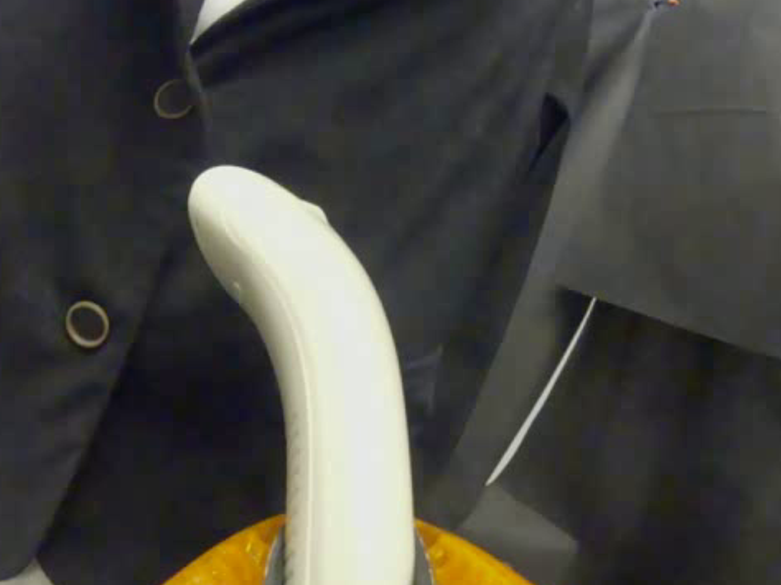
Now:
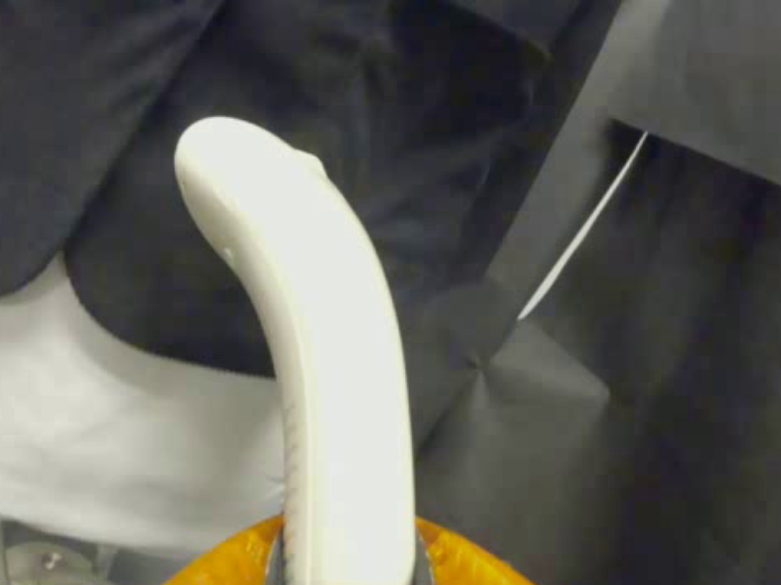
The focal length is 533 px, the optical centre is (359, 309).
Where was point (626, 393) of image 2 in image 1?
[594, 543]
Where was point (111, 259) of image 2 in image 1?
[76, 563]
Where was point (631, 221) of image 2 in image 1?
[587, 385]
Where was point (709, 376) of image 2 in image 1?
[672, 527]
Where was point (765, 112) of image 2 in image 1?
[711, 262]
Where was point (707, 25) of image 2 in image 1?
[649, 166]
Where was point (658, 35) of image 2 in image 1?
[601, 183]
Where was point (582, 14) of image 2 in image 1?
[494, 264]
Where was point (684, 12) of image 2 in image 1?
[626, 153]
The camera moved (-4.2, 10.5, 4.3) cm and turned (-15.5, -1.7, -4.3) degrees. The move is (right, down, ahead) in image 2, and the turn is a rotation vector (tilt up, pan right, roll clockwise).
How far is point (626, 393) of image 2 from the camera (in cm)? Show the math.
Same point in image 1: (594, 543)
Lens distortion: too large to triangulate
Estimated depth ≈ 71.2 cm
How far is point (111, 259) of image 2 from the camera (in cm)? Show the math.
Same point in image 1: (76, 563)
Lens distortion: too large to triangulate
Estimated depth ≈ 22.4 cm
